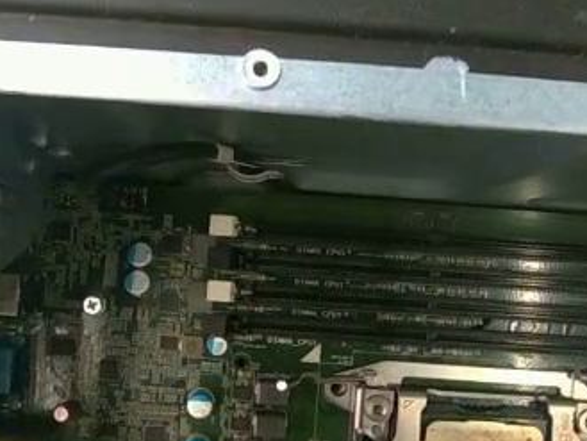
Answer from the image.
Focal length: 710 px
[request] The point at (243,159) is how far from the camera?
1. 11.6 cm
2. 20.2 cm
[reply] 2. 20.2 cm
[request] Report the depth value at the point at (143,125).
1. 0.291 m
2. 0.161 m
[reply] 2. 0.161 m
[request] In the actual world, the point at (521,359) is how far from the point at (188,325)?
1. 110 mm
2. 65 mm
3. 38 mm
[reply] 1. 110 mm
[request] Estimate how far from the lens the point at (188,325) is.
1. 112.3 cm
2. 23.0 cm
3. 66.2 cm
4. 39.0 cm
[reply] 2. 23.0 cm
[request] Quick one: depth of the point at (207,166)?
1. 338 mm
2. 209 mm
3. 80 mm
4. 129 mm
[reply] 2. 209 mm
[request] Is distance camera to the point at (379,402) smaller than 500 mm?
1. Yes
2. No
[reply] 1. Yes
